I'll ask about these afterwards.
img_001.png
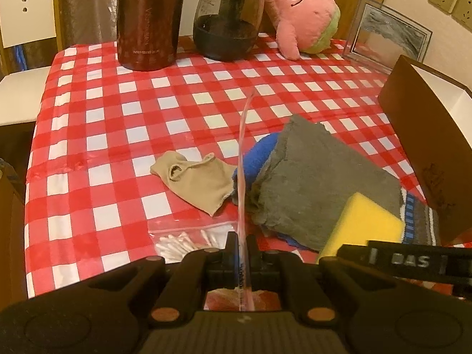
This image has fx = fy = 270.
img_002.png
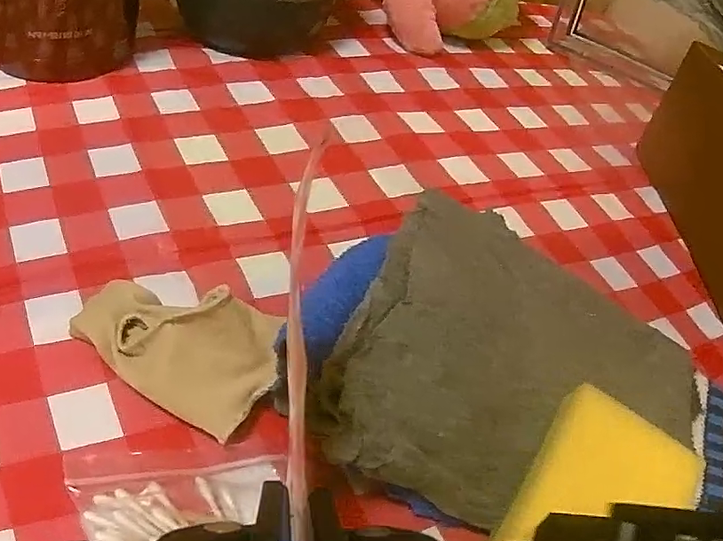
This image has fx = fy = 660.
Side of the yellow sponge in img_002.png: right.
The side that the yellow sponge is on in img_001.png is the right.
